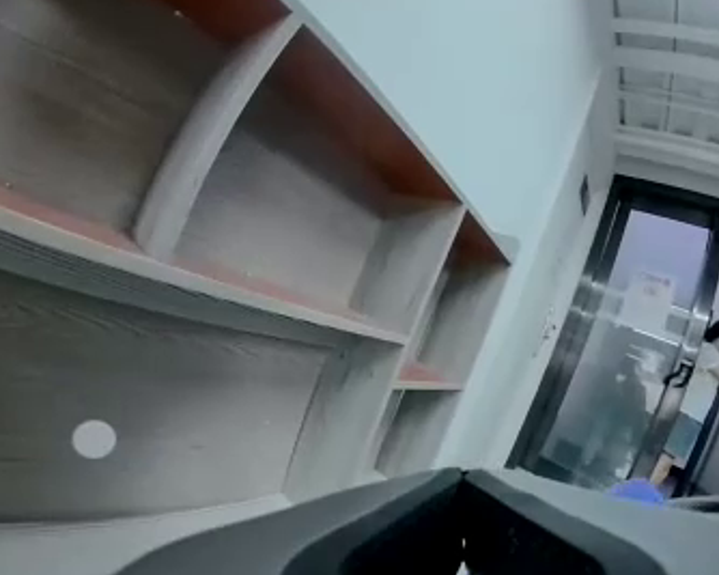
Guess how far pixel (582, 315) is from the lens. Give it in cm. 187.7 cm, roughly.
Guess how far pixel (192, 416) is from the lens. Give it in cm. Roughly 40.1 cm.
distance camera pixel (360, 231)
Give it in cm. Looks like 50.7 cm.
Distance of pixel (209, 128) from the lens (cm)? 22.9 cm from the camera.
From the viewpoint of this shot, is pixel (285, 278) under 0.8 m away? yes
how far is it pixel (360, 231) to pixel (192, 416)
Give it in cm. roughly 34.4 cm
